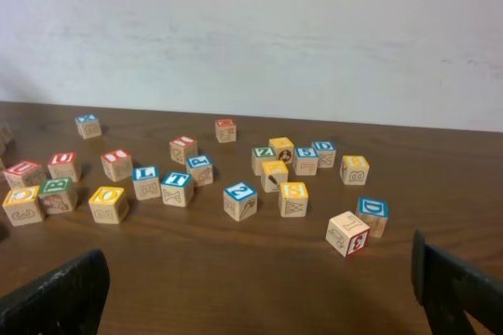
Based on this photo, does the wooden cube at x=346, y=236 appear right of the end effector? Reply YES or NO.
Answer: YES.
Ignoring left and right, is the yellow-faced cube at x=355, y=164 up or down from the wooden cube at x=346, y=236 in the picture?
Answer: Up.
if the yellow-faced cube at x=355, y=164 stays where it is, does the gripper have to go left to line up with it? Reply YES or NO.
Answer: NO.
